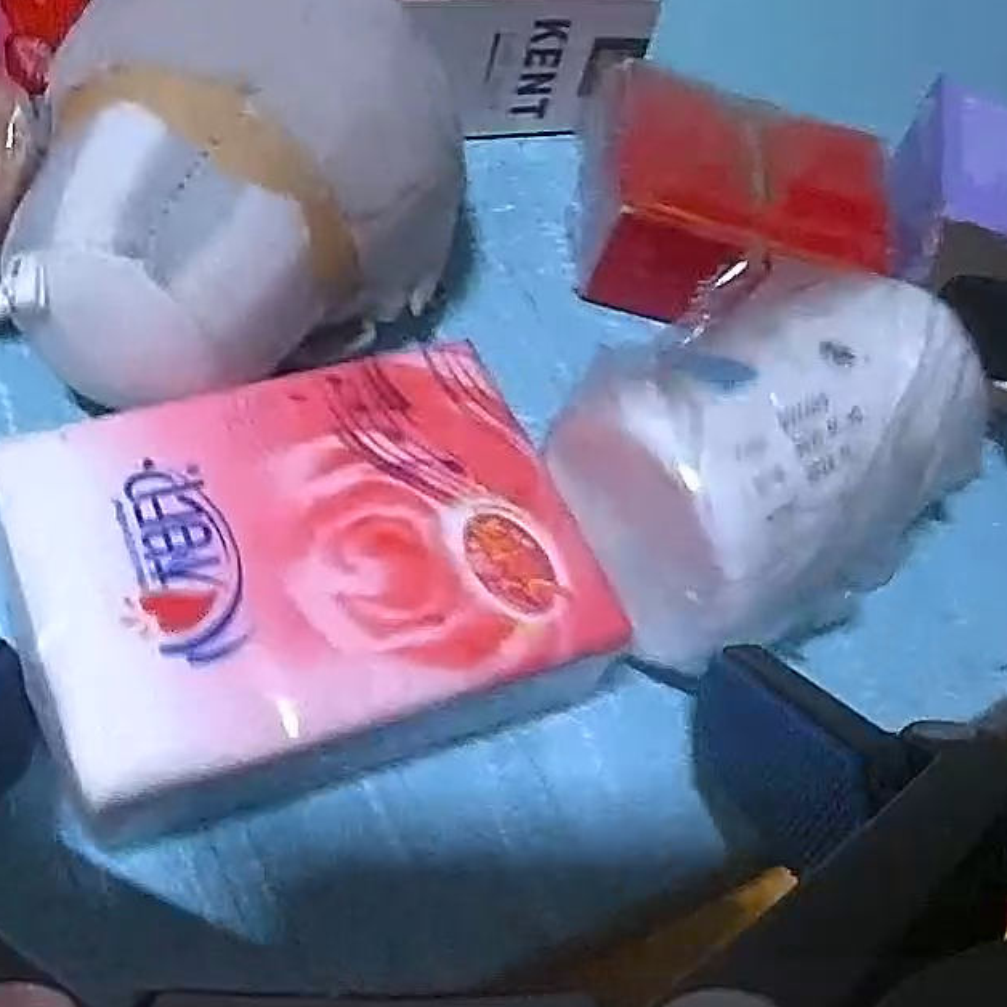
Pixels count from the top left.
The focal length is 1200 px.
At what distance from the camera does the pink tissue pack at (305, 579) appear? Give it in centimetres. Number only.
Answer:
14.0
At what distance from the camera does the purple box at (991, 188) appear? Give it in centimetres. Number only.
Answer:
19.9
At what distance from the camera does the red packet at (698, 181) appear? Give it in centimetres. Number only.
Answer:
20.7
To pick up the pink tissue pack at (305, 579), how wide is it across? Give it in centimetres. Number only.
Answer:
7.0
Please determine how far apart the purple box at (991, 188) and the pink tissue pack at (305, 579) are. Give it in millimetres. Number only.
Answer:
150
